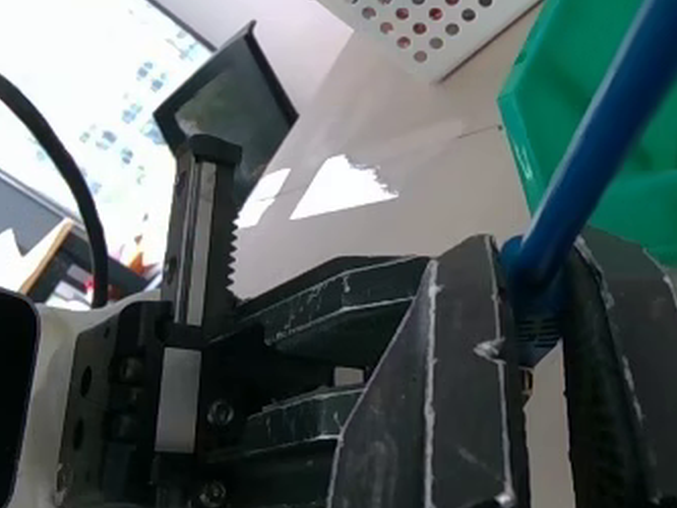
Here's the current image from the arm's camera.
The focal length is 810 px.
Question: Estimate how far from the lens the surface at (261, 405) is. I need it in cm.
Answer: 17.6

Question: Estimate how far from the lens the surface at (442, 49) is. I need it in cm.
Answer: 51.7

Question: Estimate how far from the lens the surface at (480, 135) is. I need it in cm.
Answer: 44.1

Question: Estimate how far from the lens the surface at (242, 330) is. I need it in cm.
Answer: 16.9

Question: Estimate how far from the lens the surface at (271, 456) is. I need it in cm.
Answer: 16.0

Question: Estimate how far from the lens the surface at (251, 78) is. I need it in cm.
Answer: 113.4

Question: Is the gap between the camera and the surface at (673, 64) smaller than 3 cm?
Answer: No

